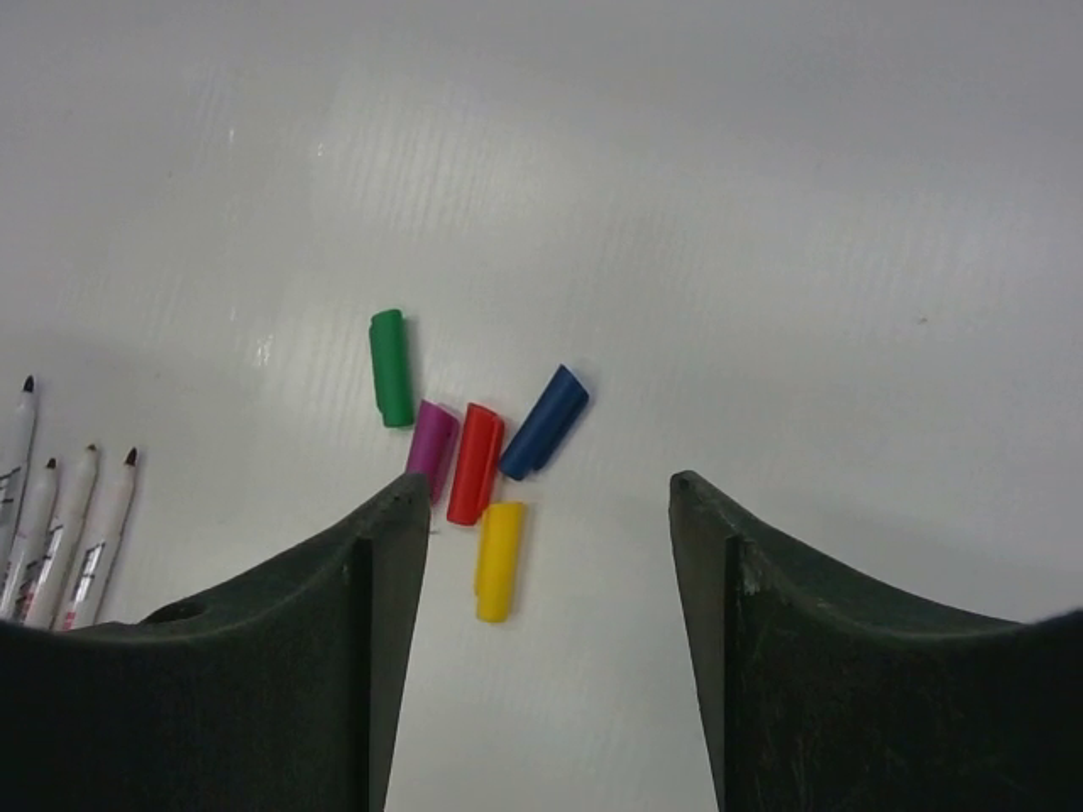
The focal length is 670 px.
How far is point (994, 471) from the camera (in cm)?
20.2
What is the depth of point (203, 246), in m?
0.266
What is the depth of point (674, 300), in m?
0.226
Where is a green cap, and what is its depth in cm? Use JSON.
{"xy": [391, 366], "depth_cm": 23.8}
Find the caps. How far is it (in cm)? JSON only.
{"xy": [476, 462], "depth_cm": 22.8}
